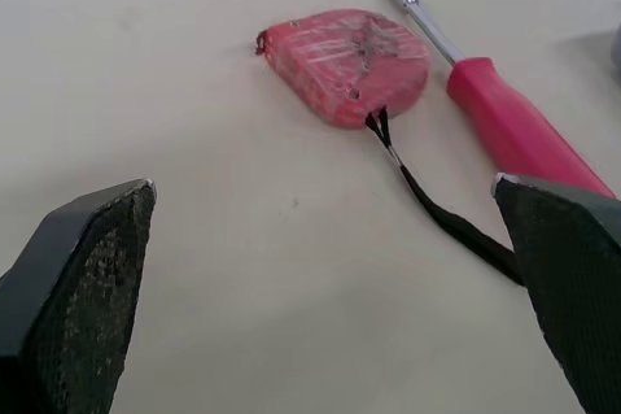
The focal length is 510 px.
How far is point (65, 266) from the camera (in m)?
0.065
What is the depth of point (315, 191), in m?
0.161
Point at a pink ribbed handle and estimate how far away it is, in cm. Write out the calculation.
Pixel: (521, 140)
Edge pixels: (498, 164), (547, 119)
Size in the image = √((547 - 498)² + (164 - 119)²) = 67 px
Actual size ≈ 2.2 cm
Distance = focal length · actual size / size in the image = 510 · 2.2 / 67 = 16.7 cm
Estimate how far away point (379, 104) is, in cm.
17.5
